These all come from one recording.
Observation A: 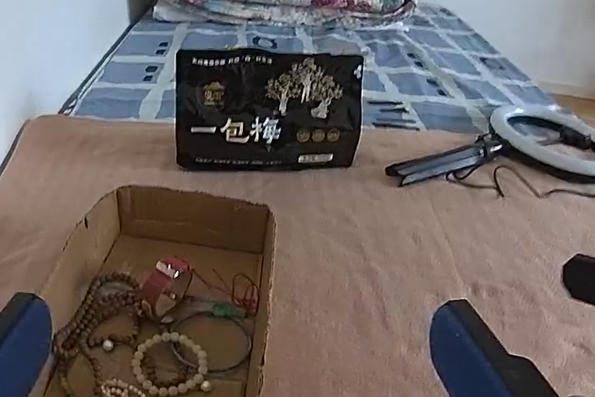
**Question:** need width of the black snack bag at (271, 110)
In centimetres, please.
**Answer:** 14.8 cm

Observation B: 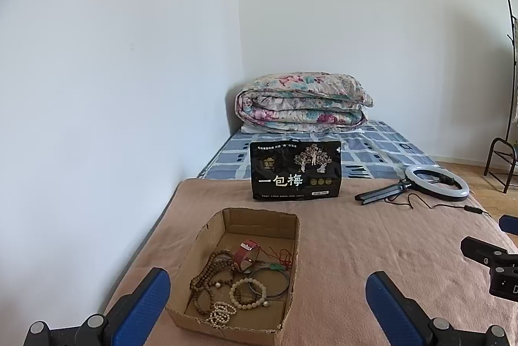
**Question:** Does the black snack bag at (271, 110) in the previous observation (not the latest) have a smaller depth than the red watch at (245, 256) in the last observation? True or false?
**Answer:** false

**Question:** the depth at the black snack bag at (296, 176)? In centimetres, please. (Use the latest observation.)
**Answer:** 59.8 cm

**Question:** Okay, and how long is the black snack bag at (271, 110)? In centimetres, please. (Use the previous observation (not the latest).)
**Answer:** 23.4 cm

